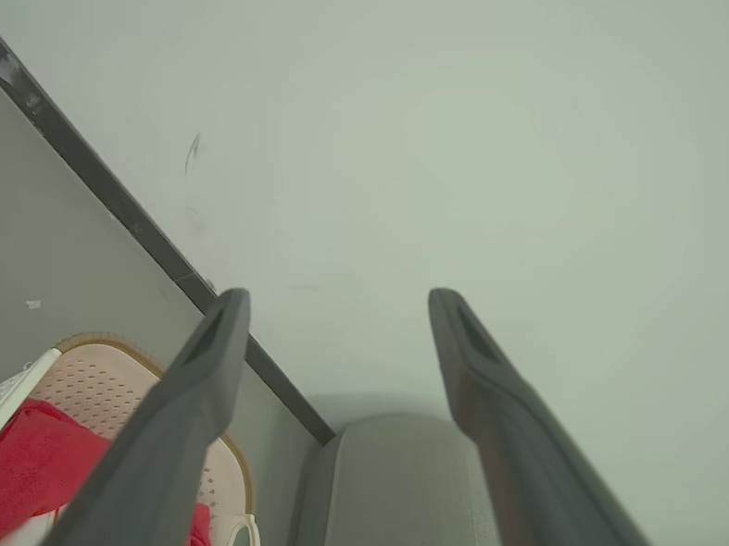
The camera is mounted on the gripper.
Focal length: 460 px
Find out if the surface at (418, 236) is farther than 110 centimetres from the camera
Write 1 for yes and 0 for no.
0
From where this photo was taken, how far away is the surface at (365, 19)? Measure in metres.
0.458 metres from the camera.
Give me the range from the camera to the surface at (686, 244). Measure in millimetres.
Looks like 589 millimetres.
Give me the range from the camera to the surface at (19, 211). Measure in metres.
Looks like 0.509 metres.
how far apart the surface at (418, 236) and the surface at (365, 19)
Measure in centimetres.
approx 28.1 centimetres
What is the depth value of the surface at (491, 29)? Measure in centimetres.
45.4 centimetres.
